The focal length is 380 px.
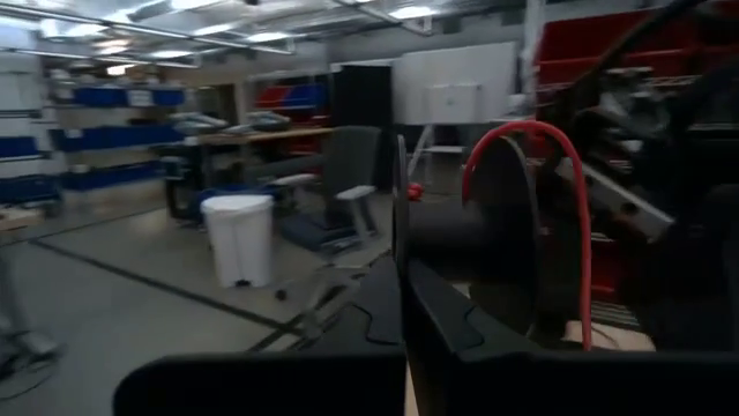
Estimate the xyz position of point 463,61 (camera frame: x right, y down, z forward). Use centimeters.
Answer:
(114.9, -187.0, 466.2)

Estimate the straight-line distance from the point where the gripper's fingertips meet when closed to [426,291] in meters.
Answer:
0.028

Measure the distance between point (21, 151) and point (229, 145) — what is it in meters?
2.255

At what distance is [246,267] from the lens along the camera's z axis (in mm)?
2567

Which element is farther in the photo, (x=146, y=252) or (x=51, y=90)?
(x=51, y=90)

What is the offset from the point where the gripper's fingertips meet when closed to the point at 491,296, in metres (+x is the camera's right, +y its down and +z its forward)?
(0.032, 0.011, 0.023)

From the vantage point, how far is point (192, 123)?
3605 mm

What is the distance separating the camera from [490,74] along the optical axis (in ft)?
14.989

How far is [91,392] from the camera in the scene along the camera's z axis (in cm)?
164.8

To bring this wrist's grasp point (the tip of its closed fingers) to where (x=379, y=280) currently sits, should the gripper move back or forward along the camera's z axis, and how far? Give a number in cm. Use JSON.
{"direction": "back", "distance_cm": 2.2}

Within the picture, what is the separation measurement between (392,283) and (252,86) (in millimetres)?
6109

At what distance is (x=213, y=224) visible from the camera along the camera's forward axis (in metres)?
2.467

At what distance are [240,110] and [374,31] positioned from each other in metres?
2.242

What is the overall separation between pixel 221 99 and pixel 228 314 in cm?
403.7

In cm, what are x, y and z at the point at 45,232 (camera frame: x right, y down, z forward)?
(-342.5, 22.7, 387.7)

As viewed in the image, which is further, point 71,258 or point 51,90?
point 51,90

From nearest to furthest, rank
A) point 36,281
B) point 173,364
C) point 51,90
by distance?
point 173,364, point 36,281, point 51,90

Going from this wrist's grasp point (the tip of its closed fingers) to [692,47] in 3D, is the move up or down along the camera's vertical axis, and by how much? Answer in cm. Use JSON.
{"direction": "up", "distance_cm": 62.7}

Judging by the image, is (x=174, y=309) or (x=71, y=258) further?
(x=71, y=258)

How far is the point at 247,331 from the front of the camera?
2.068m

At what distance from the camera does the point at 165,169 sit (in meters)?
3.712

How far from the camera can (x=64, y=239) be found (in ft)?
12.187

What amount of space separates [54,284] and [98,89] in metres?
2.669

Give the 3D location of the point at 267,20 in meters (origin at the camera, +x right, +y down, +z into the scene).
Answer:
(-1.443, -2.634, 5.121)

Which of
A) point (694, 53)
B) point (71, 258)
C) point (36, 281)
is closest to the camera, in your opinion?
point (694, 53)

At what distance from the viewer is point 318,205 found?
2.635 meters

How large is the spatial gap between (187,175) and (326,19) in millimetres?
2929
